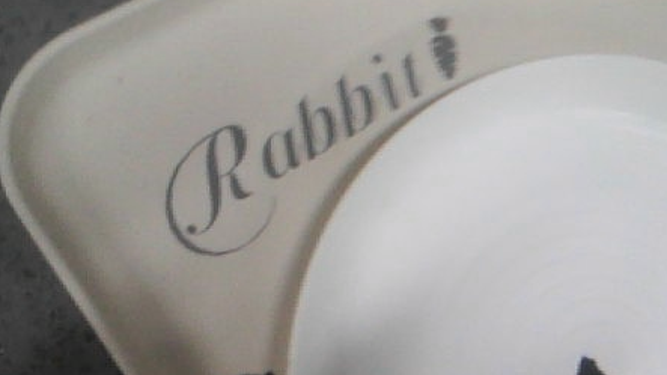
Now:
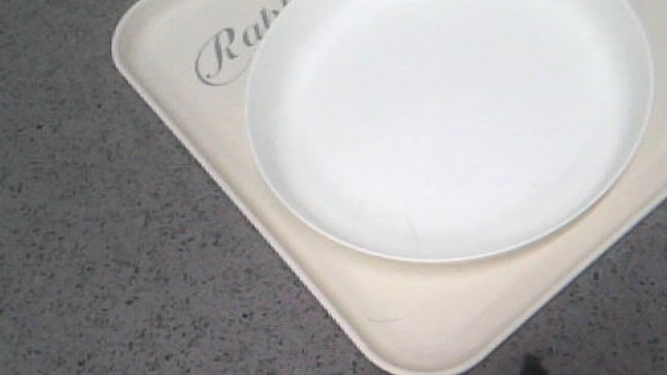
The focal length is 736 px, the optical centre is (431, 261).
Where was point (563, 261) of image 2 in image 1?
out of view
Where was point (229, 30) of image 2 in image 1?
[236, 133]
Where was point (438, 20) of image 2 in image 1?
[606, 212]
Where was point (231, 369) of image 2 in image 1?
out of view
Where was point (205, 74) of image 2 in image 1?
[186, 225]
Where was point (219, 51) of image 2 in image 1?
[214, 178]
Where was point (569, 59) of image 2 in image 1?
out of view
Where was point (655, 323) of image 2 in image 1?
out of view
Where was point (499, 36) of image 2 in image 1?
out of view
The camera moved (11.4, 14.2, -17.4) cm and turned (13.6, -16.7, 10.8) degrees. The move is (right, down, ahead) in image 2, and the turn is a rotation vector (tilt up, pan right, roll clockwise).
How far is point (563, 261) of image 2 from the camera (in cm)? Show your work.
Match in image 1: out of view, so can't triangulate
Depth ≈ 31.1 cm
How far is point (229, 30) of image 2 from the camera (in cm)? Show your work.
Match in image 1: (236, 133)
Lens distortion: small
Without the rotation = (236, 133) rotated by (-13.6, 16.7, -10.8) degrees = (452, 328)
Disparity in y = 328 - 30 = 298 px
Pixels from centre = 328 - 261 = 67 px
Depth = (focal length * move down - pixels from centre * move ahead) / disparity = (736 * 14.2 - 67 * (-17.4)) / 298 = (10451.2 - (-1165.8)) / 298 = 11617 / 298 = 39.0 cm
